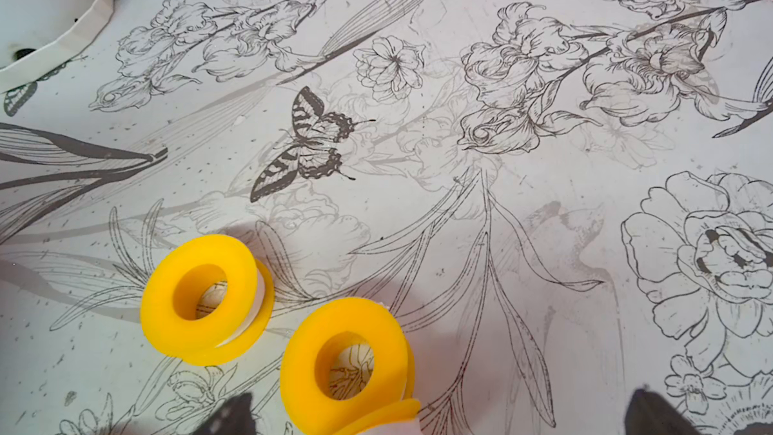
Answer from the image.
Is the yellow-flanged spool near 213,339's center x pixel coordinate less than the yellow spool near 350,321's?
yes

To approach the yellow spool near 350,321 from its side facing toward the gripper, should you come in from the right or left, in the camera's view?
right

